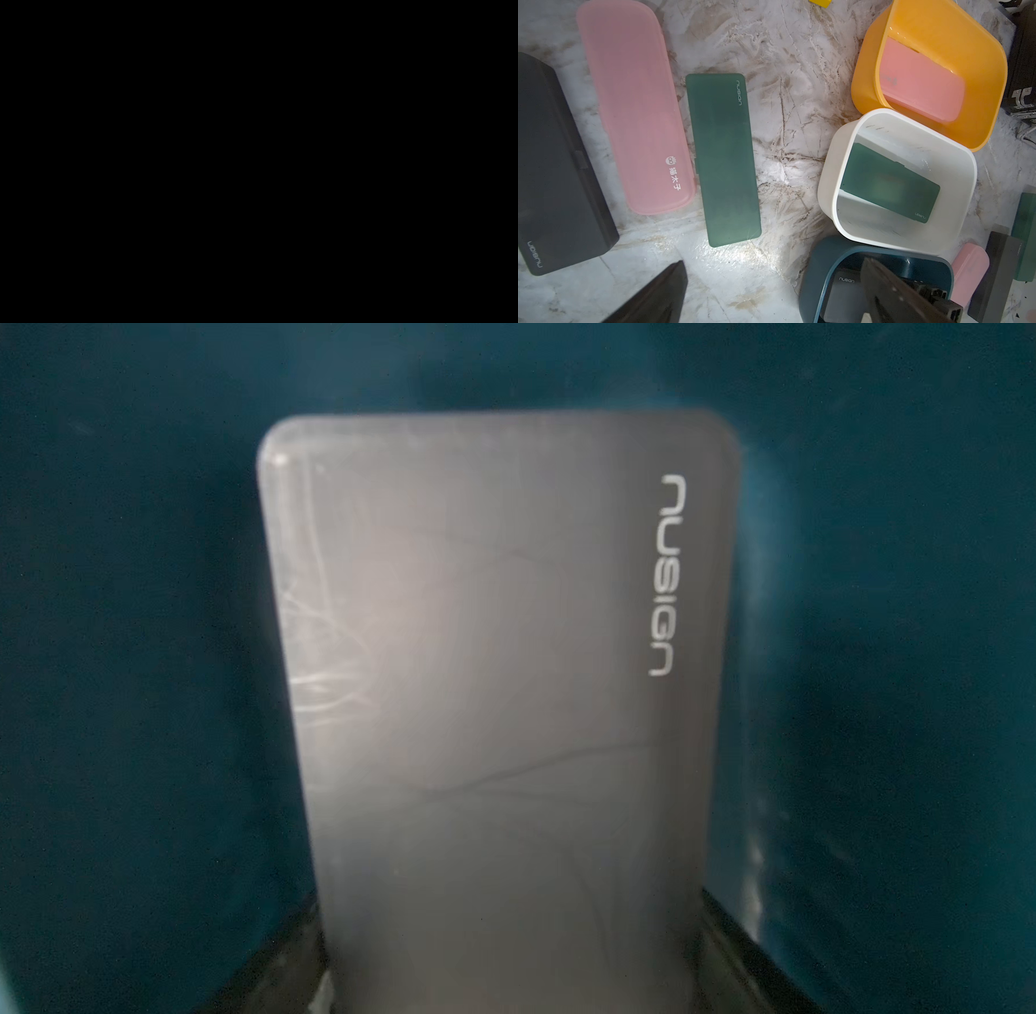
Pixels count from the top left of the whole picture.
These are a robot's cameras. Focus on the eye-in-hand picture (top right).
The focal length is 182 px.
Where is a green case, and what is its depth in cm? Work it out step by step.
Position in the image: (891, 185)
Edge pixels: (880, 205), (899, 163)
Size in the image = √((899 - 880)² + (205 - 163)²) = 46 px
Physical size ≈ 7.2 cm
Depth = focal length × physical size / size in the image = 182 × 7.2 / 46 = 28.5 cm
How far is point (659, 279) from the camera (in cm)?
7.9
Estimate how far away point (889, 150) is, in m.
0.311
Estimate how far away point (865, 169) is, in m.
0.275
